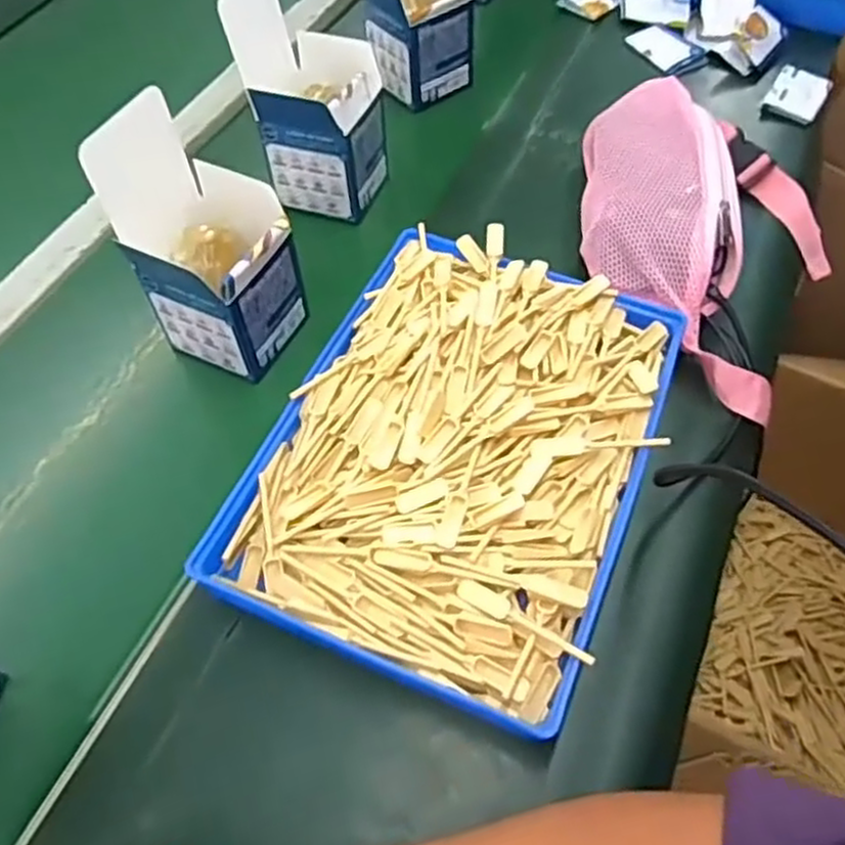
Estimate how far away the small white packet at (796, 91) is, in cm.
75.7
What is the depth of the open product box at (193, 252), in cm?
52.4
